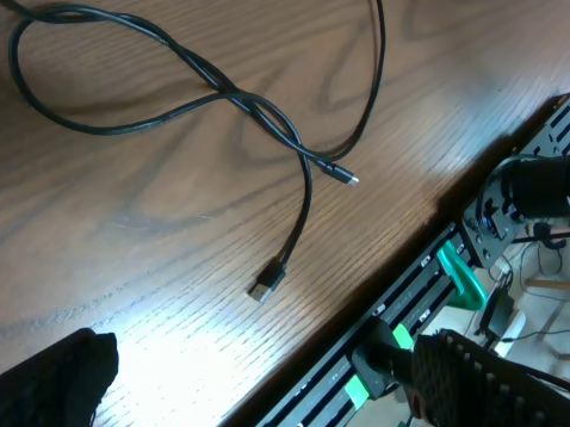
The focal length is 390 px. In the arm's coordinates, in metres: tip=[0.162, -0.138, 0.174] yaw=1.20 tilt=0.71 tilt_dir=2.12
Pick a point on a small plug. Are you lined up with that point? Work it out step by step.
Small plug: pixel (271, 274)
Spot straight below the gripper: (137, 286)
Offset right in the image ≈ 0.101 m
Offset up in the image ≈ 0.006 m
Image right, in the arm's axes = (cos(yaw), sin(yaw)) = (cos(1.20), sin(1.20)) = (0.362, 0.932)
Image up, in the arm's axes = (-sin(yaw), cos(yaw)) = (-0.932, 0.362)
Move = offset right · image right + offset up · image up = 0.101 · (0.362, 0.932) + 0.006 · (-0.932, 0.362) = (0.031, 0.096) m
Target = tip + move = (0.162, -0.138) + (0.031, 0.096) = (0.193, -0.042) m
Distance to move = √(0.031² + 0.096²) = 0.101 m
Lined up (within 0.02 m)? 0.101 ≥ 0.02, so no
